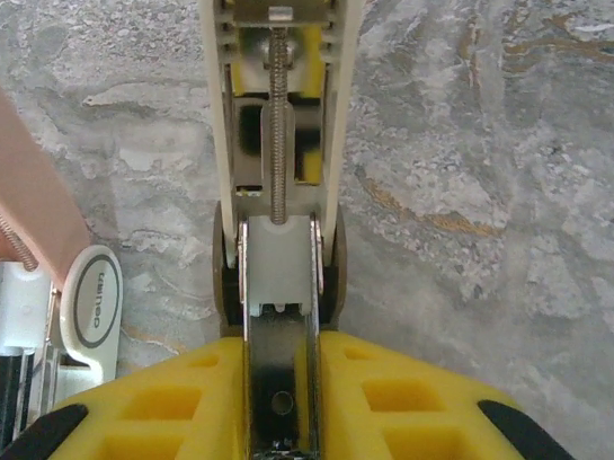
The gripper is lined up with the tan stapler at x=276, y=67 once it moves 0 in to the left and 2 in up.
The estimated depth of the tan stapler at x=276, y=67 from the camera is 3 in.
